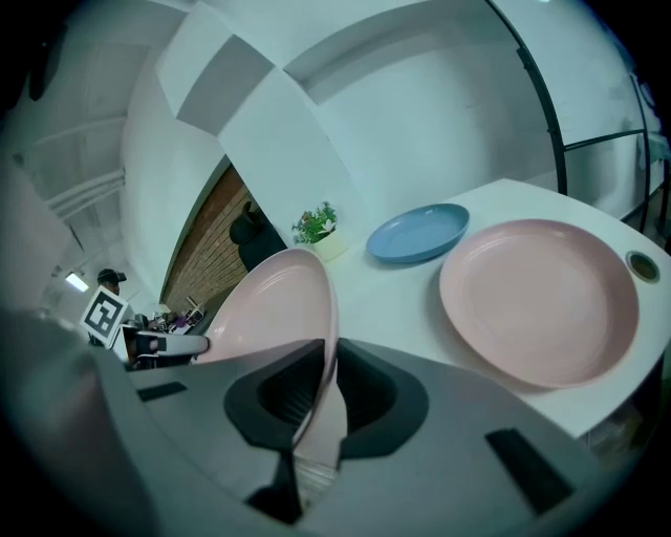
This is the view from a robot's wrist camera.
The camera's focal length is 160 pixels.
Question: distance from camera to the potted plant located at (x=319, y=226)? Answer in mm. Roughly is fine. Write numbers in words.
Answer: five hundred seventeen millimetres

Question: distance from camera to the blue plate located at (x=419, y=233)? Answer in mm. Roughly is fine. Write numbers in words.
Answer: three hundred seventy millimetres

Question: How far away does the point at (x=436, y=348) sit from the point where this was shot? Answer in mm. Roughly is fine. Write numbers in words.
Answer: one hundred fifty-two millimetres

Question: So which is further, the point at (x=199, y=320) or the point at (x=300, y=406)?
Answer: the point at (x=199, y=320)

